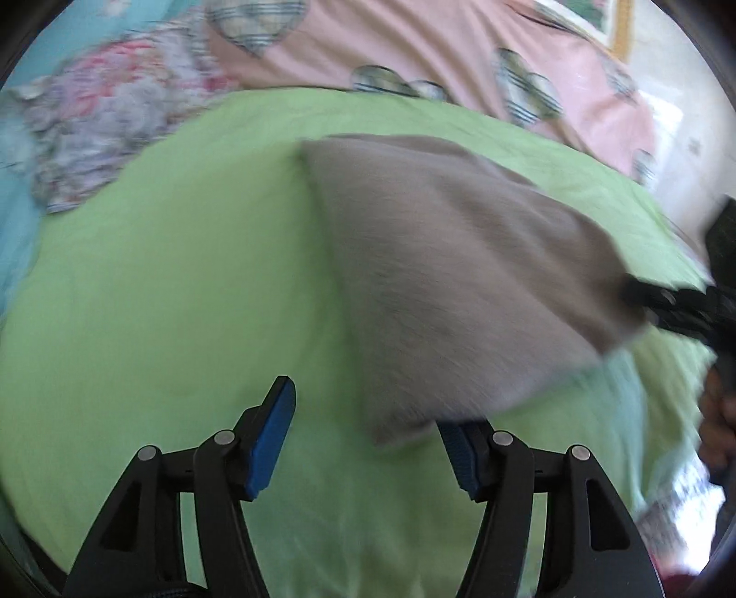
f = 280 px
Along the viewing direction, how far away is the point at (265, 115)? Answer in m.

0.347 meters.

Camera distance of the point at (414, 381)? Answer in m.

0.103 meters.

Which sits closer to the camera, the point at (305, 263) or the point at (490, 263), in this frame?

The point at (490, 263).

Depth to the point at (150, 271), please. Answer in m.

0.158 meters.

Could you check if the point at (411, 263) is closer to the camera than 0.3 meters?

Yes.

Find the distance between the point at (325, 485) and the camera. Answer in m.

0.103 meters.

Compute the norm of the vector from the point at (305, 263) to the point at (150, 271). Answer in m.

0.115 meters.

